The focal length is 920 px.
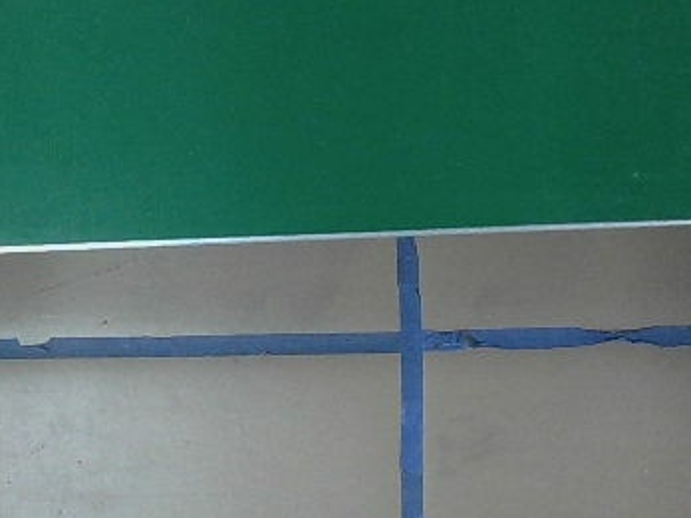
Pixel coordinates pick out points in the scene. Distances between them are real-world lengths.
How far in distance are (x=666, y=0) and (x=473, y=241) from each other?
0.422ft

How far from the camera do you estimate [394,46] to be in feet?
1.21

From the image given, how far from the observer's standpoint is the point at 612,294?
0.44 metres

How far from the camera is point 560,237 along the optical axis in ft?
1.44

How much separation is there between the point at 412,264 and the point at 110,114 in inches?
6.15

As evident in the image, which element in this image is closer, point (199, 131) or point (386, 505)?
point (199, 131)

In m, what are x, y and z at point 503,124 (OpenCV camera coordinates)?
(0.060, -0.052, 0.367)

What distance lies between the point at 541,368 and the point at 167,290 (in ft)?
0.59

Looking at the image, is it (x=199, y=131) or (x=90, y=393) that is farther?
(x=90, y=393)

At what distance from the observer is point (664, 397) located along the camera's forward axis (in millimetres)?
436

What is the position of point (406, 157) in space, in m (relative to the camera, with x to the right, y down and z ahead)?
(0.023, -0.039, 0.366)

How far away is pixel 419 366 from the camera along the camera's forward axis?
437mm

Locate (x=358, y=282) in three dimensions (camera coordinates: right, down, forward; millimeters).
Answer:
(6, 11, 438)

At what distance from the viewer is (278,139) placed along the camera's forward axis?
36.7 cm

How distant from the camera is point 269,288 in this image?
0.44 metres

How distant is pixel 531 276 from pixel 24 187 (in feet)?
0.75

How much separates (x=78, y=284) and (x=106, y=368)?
4.3cm

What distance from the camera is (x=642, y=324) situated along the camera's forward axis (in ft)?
1.43

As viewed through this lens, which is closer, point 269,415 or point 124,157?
point 124,157

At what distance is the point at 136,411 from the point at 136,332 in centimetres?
3.9

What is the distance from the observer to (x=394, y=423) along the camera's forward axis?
1.434 ft
